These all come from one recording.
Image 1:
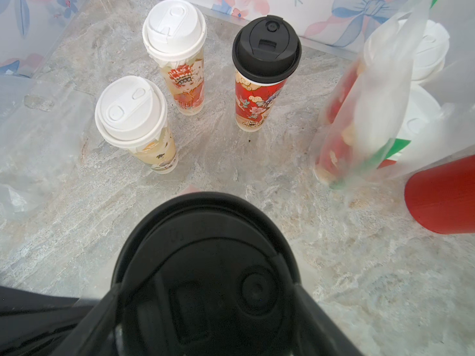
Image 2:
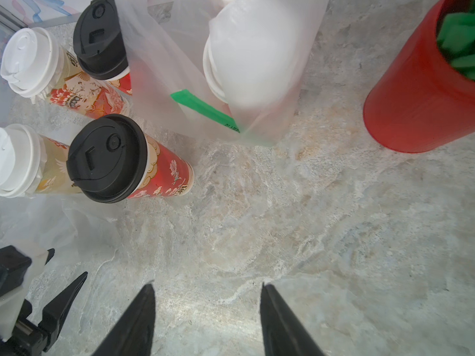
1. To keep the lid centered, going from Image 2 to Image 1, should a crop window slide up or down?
up
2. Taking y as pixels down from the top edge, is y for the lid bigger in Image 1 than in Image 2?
no
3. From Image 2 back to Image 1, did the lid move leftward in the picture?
no
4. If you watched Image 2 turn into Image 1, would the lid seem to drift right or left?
right
